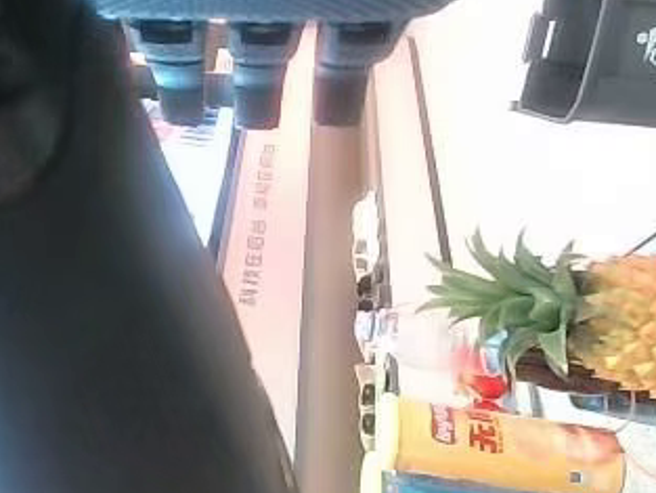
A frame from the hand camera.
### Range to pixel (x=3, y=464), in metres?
From the lens, pixel (x=3, y=464) is about 0.066 m away.

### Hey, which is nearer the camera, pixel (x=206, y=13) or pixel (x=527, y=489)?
The nearer to the camera, of pixel (x=206, y=13) and pixel (x=527, y=489), is pixel (x=206, y=13).

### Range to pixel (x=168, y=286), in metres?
Relative to the camera, pixel (x=168, y=286) sits at a depth of 0.067 m.

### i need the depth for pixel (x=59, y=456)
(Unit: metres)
Pixel (x=59, y=456) lies at roughly 0.068 m from the camera.

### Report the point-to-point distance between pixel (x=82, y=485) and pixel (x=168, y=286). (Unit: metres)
Between pixel (x=82, y=485) and pixel (x=168, y=286), the distance is 0.026 m.

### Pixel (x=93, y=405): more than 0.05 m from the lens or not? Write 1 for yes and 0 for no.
1

